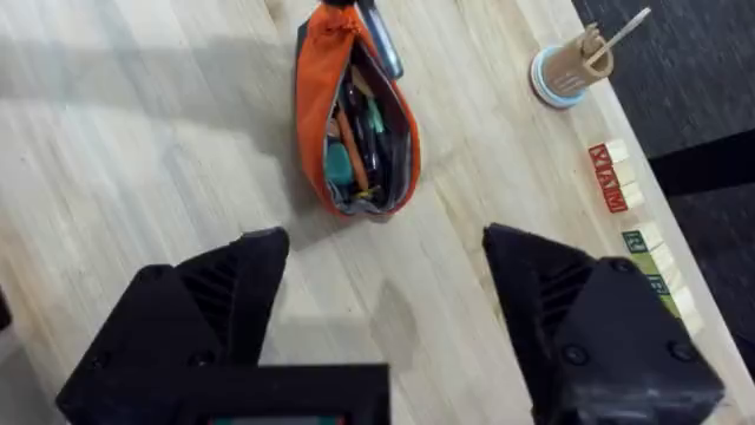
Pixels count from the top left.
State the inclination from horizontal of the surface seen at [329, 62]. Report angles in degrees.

55°.

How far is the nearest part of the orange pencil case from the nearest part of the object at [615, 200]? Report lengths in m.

0.297 m.

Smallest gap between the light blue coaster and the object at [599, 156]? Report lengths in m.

0.060 m.

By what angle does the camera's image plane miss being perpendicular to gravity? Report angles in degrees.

18°.

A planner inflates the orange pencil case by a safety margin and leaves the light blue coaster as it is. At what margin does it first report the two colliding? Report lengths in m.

0.218 m.

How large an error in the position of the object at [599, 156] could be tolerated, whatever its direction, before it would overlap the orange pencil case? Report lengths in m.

0.284 m.

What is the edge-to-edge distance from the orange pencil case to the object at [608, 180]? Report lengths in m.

0.289 m.

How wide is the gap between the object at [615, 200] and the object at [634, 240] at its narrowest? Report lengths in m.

0.026 m.

